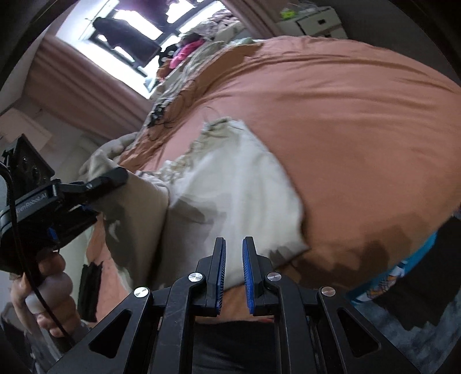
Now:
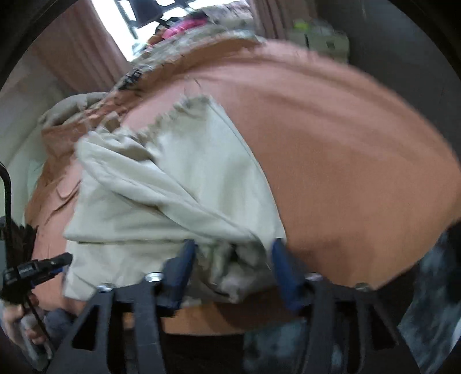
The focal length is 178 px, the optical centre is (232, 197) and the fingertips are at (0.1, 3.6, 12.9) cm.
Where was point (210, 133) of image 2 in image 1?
[235, 146]
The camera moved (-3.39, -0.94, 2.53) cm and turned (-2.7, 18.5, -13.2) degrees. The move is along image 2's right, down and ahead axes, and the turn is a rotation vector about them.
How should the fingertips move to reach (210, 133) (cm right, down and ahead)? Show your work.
In image 1: (235, 146)
Lens distortion: too large to triangulate
Depth ≈ 26.6 cm
Right of the camera ≈ -3.5 cm
Down from the camera ≈ -10.1 cm
From the fingertips = (right, down, depth) − fingertips = (-3.5, -10.1, 26.6) − (0.1, 3.6, 12.9) = (-3.6, -13.7, 13.7) cm
Between the fingers? no
